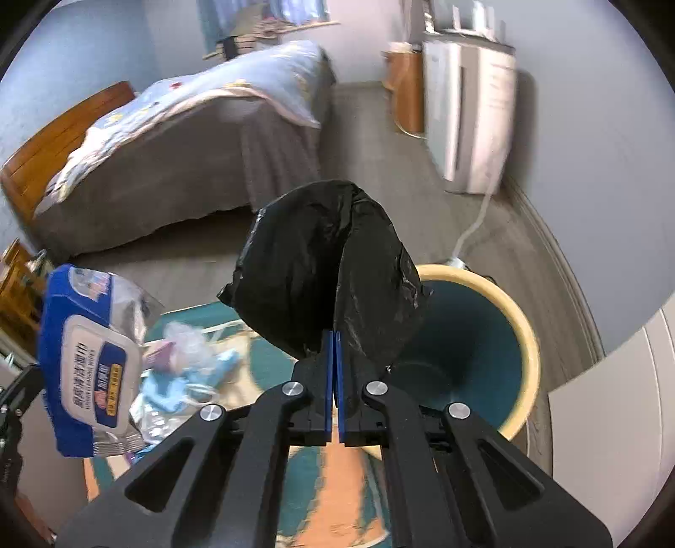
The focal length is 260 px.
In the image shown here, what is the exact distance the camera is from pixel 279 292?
0.120 metres

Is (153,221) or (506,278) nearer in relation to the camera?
(506,278)

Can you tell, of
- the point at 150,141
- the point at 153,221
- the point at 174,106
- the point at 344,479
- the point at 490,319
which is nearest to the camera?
the point at 344,479

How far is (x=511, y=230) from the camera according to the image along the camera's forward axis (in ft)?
2.369

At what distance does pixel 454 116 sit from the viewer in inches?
25.78

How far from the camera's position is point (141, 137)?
575mm

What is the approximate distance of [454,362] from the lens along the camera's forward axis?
42.4 cm

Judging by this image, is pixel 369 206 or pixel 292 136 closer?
pixel 369 206

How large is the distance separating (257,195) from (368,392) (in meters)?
0.660

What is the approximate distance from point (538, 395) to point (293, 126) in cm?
95.2

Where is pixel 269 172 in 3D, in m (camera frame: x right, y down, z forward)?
(-0.169, -0.270, 0.627)

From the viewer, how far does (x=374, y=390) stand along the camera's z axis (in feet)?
0.249

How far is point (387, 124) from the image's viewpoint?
1427 mm

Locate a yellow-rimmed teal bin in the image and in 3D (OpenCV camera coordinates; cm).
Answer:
(523, 337), at (23.6, 7.8, 25.3)

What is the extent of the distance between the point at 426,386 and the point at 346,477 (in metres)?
0.296

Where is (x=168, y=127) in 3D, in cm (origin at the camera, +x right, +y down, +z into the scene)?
(-49.0, -43.8, 55.6)

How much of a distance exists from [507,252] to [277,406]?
82.5cm

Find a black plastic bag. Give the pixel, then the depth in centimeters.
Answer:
(325, 270), 12.9 centimeters

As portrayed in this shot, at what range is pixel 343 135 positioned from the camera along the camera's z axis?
136.0 cm
